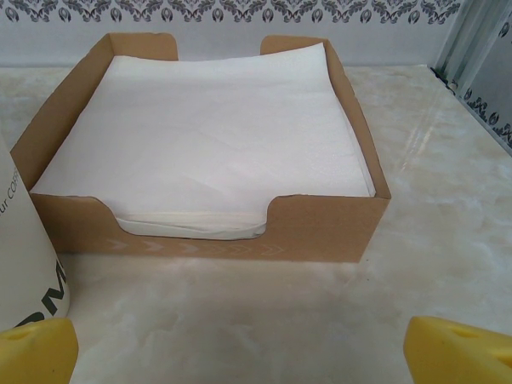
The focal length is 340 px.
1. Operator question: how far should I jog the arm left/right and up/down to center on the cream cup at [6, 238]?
3.5 in to the left; 0.3 in up.
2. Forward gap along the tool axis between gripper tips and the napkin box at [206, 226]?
3.5 in.
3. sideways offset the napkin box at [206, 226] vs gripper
0.7 in to the left.
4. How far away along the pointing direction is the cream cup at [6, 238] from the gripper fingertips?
1.6 in.
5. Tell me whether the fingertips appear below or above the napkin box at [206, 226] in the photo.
Below.
